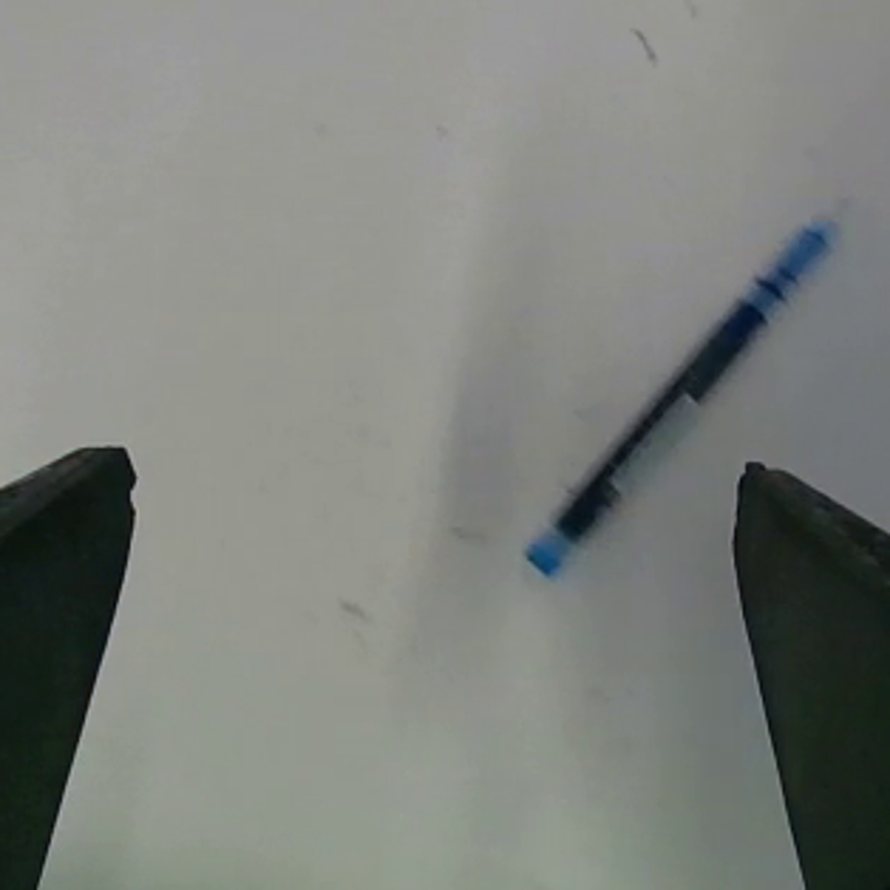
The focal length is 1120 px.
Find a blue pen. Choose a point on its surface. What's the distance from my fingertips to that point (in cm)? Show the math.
Where the fingertips would meet: pixel (425, 492), depth ≈ 14.9 cm
Blue pen: pixel (661, 420), depth ≈ 28.3 cm
Ahead = object depth − fingertip depth = 28.3 − 14.9 = 13.4 cm
Right of the fingertips ≈ 5.5 cm
Down from the fingertips ≈ -0.3 cm
Distance = √(ahead² + right² + down²) = √(13.4² + 5.5² + (-0.3)²) = 14.5 cm
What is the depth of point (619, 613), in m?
0.273
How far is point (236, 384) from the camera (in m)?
0.326
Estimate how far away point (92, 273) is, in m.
0.356
